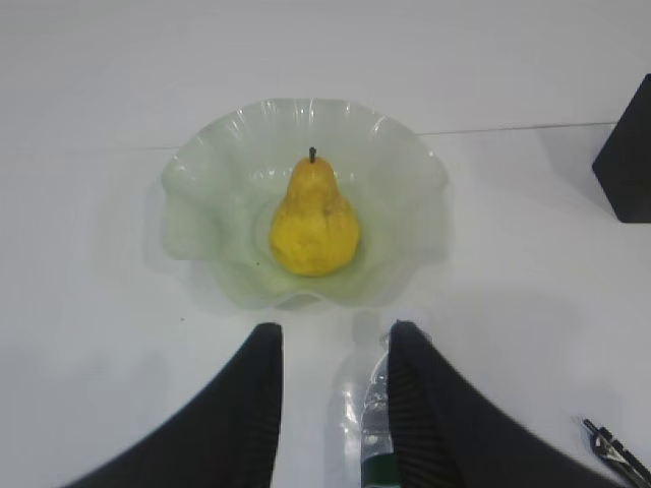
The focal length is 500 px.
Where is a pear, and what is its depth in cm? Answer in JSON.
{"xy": [312, 219], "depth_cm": 34.5}
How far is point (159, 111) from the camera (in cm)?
52.0
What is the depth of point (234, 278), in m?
0.356
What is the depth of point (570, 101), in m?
0.542
